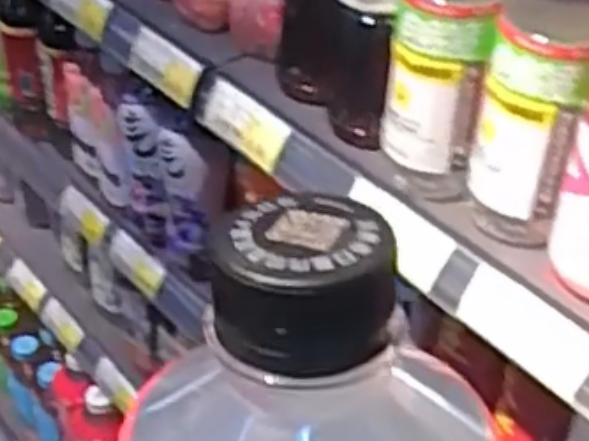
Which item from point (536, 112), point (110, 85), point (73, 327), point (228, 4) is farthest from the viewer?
point (73, 327)

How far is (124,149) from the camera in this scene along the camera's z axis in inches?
39.56

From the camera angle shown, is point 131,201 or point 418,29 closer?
point 418,29

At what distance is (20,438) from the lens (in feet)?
5.404

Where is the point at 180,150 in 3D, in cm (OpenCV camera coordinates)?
(-10.3, -6.3, 91.5)

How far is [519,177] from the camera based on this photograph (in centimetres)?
60.5

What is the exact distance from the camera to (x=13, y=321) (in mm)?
1613

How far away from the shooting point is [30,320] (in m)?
1.594

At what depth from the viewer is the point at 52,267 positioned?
4.774ft

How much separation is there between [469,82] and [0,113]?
78.6cm

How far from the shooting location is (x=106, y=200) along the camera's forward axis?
1.080 m

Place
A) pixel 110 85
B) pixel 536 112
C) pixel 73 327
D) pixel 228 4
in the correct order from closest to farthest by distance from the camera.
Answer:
pixel 536 112 → pixel 228 4 → pixel 110 85 → pixel 73 327

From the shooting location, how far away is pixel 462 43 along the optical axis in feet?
1.917

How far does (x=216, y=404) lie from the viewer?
17.0 centimetres

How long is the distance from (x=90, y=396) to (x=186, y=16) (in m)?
0.718

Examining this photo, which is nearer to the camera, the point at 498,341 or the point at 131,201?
the point at 498,341

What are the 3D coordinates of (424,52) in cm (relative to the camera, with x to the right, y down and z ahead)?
(7.4, -9.7, 60.1)

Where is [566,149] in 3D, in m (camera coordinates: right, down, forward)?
(0.148, -0.039, 0.577)

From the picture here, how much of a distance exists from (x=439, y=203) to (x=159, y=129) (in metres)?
0.333

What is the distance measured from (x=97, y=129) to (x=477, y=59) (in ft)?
1.878

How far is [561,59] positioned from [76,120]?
655mm

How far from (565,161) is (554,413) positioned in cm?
20.3

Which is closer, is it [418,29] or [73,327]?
[418,29]
